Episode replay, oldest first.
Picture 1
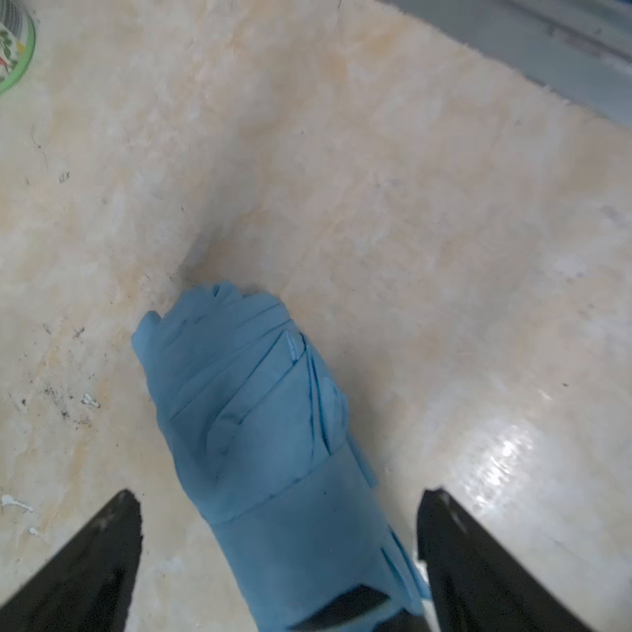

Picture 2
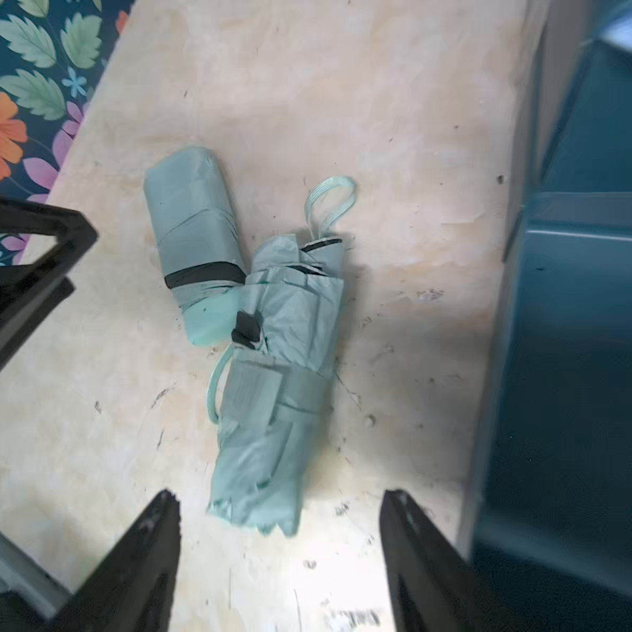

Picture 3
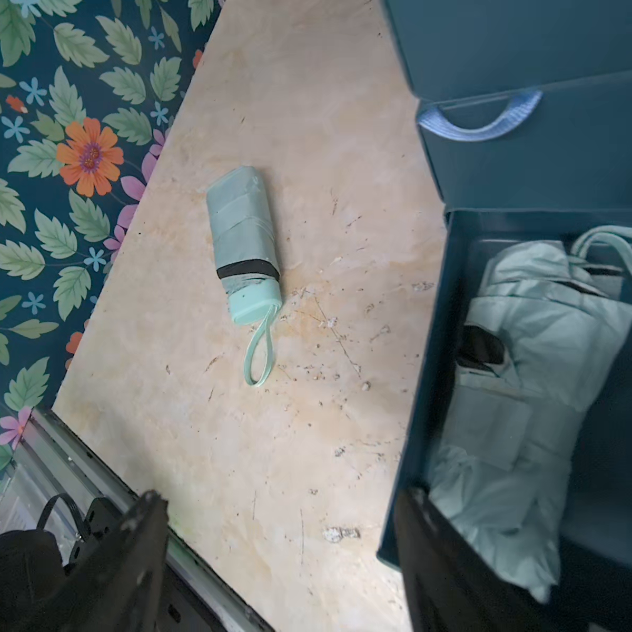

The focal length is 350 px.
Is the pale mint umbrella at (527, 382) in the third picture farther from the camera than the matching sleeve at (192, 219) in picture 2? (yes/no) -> no
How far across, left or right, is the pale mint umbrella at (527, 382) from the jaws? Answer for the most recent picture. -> 12 cm to the right
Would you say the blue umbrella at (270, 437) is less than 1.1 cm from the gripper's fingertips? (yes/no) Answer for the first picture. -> no
